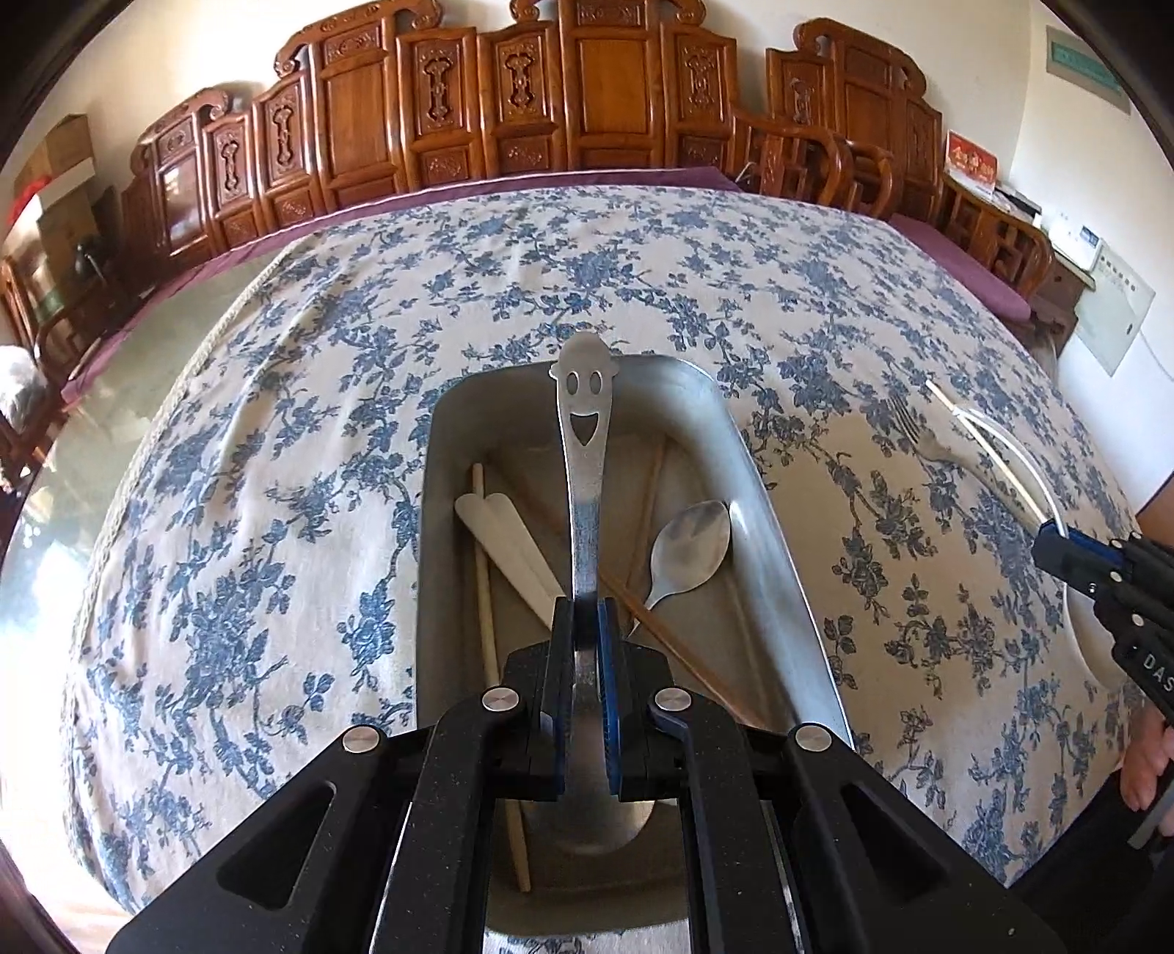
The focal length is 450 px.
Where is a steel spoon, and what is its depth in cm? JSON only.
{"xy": [690, 548], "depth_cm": 18.2}
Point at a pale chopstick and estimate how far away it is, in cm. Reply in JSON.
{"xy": [515, 833], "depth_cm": 12.8}
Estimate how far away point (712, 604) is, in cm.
18.4
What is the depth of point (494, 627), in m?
0.177
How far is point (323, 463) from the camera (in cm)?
23.5
